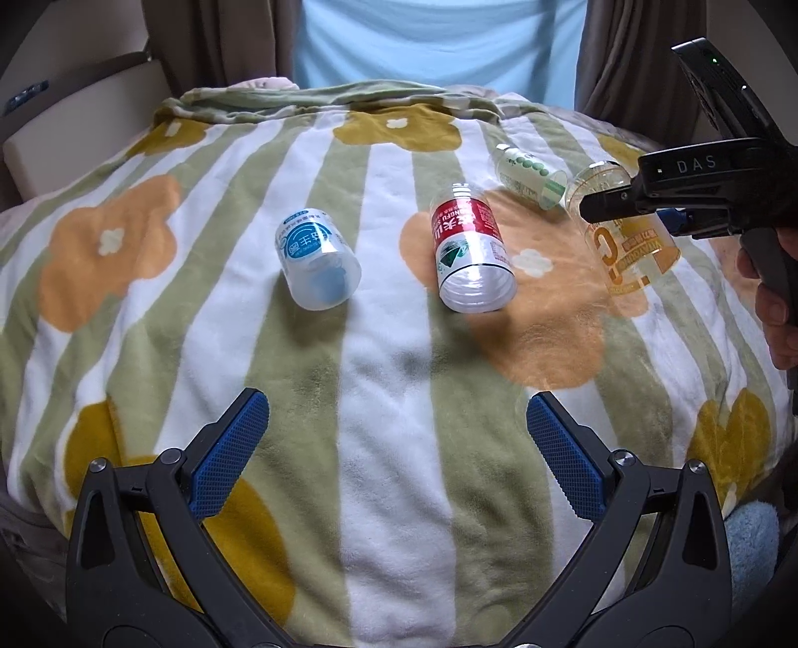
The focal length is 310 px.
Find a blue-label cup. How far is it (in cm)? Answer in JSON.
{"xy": [316, 262], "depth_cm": 22.4}
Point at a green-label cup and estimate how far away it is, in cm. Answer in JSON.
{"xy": [531, 175], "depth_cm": 34.7}
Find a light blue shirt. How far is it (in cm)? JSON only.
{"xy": [439, 45], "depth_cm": 79.8}
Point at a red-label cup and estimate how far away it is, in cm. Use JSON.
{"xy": [471, 249], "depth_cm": 22.9}
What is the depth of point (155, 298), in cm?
24.3
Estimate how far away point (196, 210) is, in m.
0.349
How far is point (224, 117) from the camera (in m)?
0.538
